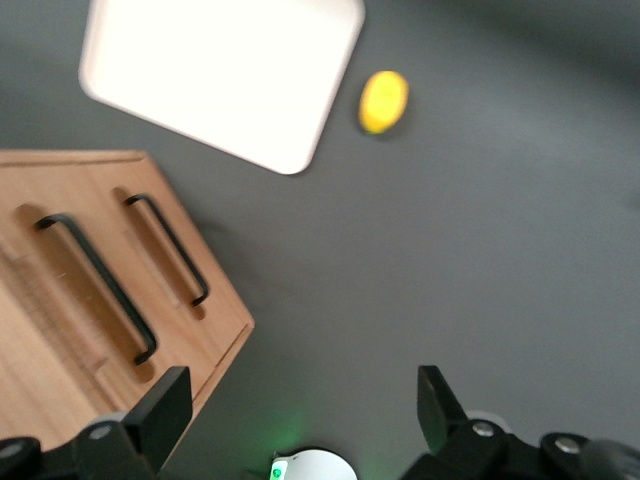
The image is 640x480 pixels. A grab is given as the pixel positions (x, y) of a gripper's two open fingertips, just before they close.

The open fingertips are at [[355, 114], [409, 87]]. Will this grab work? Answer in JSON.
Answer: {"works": true}

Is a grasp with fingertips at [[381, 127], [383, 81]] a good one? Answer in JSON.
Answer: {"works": false, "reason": "too_narrow"}

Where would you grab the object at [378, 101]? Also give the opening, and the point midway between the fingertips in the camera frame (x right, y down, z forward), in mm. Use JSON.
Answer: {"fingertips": [[358, 97], [406, 112]], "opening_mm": 71, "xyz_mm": [82, -193, 548]}

